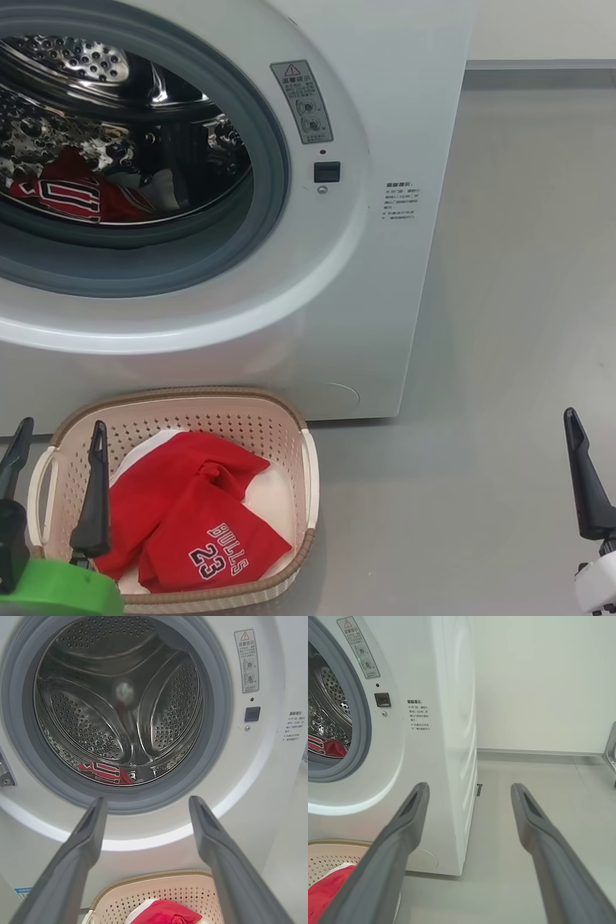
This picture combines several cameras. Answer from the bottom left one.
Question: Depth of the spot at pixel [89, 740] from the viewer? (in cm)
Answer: 40.5 centimeters.

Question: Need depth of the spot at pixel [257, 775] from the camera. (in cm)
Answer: 36.2 centimeters.

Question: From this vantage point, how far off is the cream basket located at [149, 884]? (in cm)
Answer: 46.1 centimeters.

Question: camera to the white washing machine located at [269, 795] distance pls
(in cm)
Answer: 38.9 centimeters.

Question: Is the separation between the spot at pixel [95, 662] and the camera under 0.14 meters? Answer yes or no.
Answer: No.

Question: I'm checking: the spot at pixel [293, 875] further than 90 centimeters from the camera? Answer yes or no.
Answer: No.

